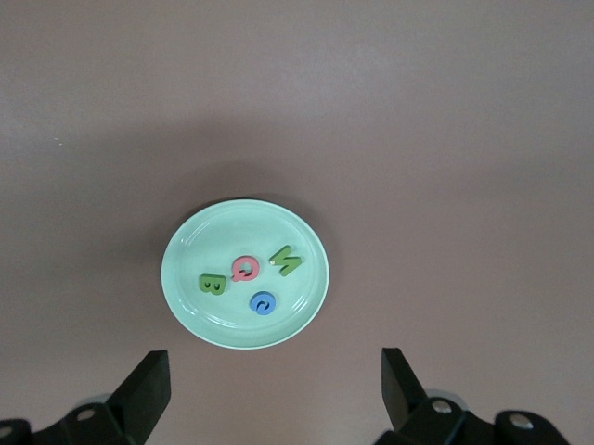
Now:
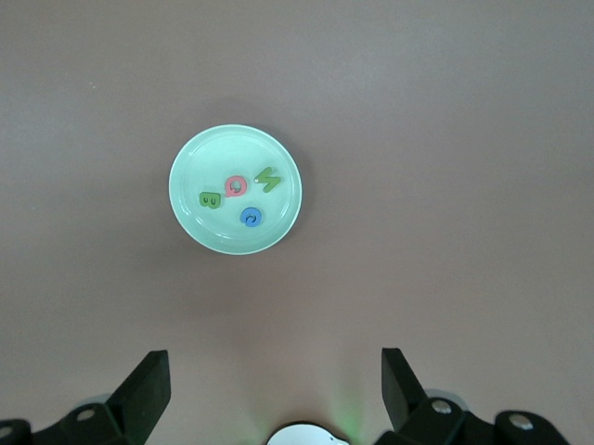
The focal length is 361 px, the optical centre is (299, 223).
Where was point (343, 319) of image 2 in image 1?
[366, 410]
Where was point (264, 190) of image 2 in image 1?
[281, 272]
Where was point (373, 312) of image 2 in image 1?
hidden
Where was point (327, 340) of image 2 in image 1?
[345, 433]
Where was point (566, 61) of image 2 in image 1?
out of view
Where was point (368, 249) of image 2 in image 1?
[399, 336]
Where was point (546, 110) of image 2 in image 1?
out of view
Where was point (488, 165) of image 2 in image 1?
[541, 243]
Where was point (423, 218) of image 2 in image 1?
[464, 301]
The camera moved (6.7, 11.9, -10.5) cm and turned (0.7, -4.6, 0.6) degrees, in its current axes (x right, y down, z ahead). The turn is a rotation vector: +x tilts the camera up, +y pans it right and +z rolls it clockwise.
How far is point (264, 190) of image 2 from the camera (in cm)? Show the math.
Same point in image 1: (281, 272)
Lens distortion: small
Corrected for the turn = (281, 272) rotated by (-0.7, 4.6, -0.6) degrees = (311, 276)
Parallax in y = 276 - 190 = 86 px
Pixels from centre = 276 - 223 = 53 px
Depth = (focal length · move down - pixels from centre · move ahead) / parallax = (361 · 11.9 - 53 · (-10.5)) / 86 = (4295.9 - (-556.5)) / 86 = 4852.4 / 86 = 56.4 cm
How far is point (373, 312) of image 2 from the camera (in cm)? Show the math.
Same point in image 1: hidden, so can't triangulate
Depth by eye ≈ 62.5 cm
